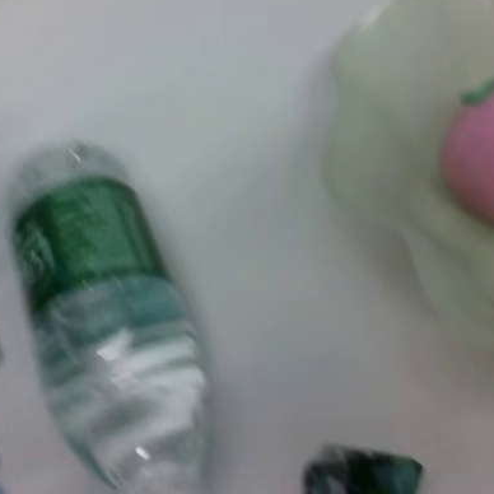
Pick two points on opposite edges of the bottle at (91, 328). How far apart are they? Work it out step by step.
Actual size ≈ 6.0 cm
Endpoints: (34, 340), (189, 308)
Apparent size = √((189 − 34)² + (340 − 308)²) = 158 px
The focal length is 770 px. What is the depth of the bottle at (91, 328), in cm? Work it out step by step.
Distance from the camera = focal length × actual size ÷ apparent size = 770 × 6.0 ÷ 158 = 29.2 cm
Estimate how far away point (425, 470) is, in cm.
27.7
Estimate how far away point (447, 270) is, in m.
0.29
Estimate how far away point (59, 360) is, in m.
0.28
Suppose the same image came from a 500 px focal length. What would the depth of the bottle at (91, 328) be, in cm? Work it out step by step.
Distance from the camera = focal length × actual size ÷ apparent size = 500 × 6.0 ÷ 158 = 19.0 cm
